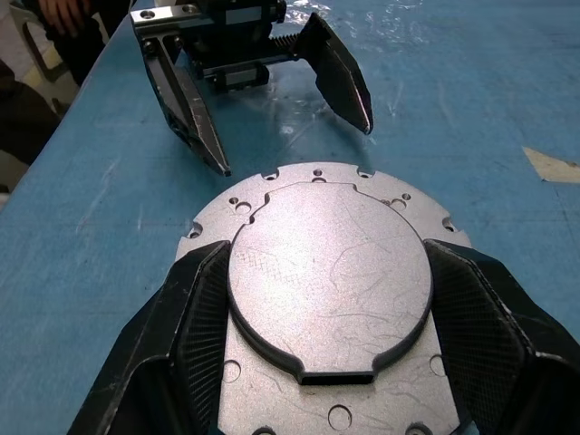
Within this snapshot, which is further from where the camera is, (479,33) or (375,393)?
(479,33)

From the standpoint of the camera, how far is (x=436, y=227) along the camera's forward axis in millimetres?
105

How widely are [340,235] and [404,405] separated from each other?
4.2cm

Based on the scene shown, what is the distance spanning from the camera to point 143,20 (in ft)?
0.548

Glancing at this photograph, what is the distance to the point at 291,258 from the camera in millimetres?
93

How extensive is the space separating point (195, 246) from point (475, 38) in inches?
11.47

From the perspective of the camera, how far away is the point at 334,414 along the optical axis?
0.242ft

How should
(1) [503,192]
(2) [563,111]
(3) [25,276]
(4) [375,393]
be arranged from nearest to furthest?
(4) [375,393] → (3) [25,276] → (1) [503,192] → (2) [563,111]

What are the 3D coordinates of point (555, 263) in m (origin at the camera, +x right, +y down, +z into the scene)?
(0.113, 0.018, 0.150)

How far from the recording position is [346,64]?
0.178 m

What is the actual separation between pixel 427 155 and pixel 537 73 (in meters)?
0.137

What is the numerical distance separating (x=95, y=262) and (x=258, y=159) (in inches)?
3.50

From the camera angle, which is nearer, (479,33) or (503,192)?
(503,192)

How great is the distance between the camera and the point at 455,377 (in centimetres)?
7.9

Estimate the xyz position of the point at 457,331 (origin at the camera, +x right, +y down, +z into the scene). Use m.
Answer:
(0.038, 0.025, 0.079)

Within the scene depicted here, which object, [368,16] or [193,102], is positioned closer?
[193,102]

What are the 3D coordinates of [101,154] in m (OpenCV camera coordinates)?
(-0.095, -0.033, 0.184)

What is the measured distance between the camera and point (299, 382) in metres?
0.076

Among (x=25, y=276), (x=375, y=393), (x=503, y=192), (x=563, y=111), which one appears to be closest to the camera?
(x=375, y=393)

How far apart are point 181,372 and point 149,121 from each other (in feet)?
0.562

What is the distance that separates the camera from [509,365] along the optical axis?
0.062 m

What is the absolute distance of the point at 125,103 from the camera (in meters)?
0.211

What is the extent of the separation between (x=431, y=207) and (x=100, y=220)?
0.135 m
